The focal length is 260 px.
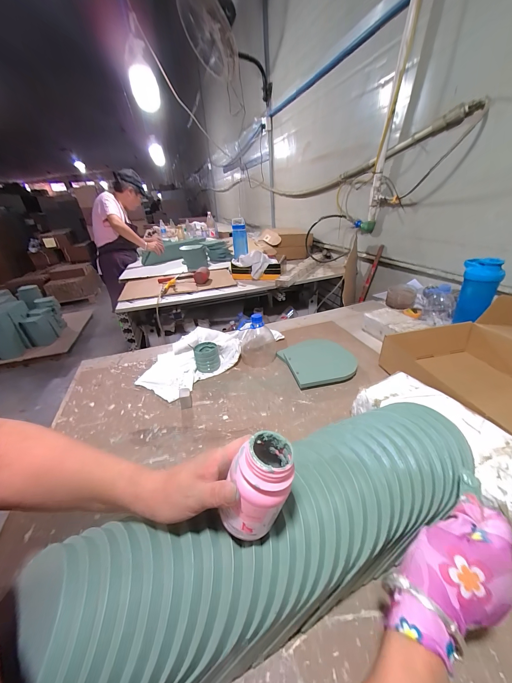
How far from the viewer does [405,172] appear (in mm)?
1066

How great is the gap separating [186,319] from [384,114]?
1.586 meters

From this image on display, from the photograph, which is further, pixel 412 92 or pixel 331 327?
pixel 412 92

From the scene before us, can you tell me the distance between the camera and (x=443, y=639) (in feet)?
0.639

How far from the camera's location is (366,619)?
283 millimetres

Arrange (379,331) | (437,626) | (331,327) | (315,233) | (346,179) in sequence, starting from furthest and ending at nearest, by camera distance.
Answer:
(315,233)
(346,179)
(331,327)
(379,331)
(437,626)

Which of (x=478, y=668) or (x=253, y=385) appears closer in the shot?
(x=478, y=668)

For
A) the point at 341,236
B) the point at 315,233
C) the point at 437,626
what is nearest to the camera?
the point at 437,626

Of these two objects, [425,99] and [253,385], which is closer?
[253,385]

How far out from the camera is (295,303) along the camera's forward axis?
2.081 m

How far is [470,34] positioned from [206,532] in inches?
58.84

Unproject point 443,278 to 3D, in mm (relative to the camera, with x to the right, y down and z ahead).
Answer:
(766, -257, 1044)

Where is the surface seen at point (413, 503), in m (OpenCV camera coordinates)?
(0.175, 0.181, 0.285)

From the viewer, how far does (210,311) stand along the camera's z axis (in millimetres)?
2158

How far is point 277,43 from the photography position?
1.426 meters

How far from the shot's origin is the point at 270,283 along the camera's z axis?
147.6 centimetres

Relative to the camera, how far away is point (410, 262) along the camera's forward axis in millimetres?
1244

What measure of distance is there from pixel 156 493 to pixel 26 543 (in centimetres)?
29.6

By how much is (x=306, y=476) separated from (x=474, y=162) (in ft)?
3.830

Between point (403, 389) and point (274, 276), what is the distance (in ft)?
3.942

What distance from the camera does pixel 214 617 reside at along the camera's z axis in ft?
0.741

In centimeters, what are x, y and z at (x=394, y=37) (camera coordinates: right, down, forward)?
(54.5, -119.2, 100.4)

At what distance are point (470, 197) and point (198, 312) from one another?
181.6 centimetres
